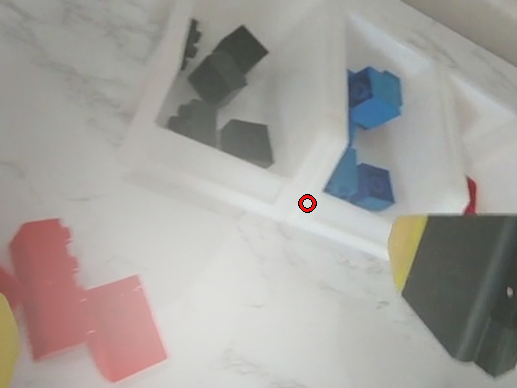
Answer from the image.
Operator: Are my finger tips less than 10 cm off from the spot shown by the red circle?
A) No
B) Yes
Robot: A)
